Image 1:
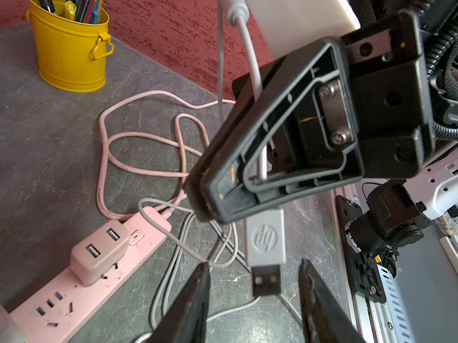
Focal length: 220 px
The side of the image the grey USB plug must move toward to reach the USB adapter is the left.
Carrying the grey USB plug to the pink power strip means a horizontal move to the left in the frame.
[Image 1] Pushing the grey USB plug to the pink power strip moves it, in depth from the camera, farther
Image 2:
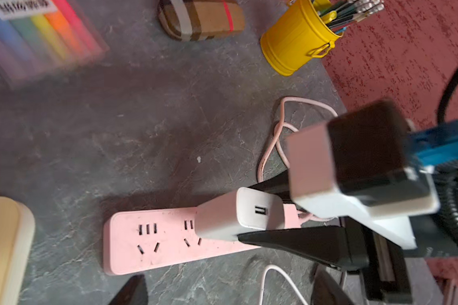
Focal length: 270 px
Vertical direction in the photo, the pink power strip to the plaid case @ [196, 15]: up.
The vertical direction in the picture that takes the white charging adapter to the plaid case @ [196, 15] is up.
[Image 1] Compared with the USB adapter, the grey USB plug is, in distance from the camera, closer.
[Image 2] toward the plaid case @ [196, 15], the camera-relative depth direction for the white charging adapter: farther
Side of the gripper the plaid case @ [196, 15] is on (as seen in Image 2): left
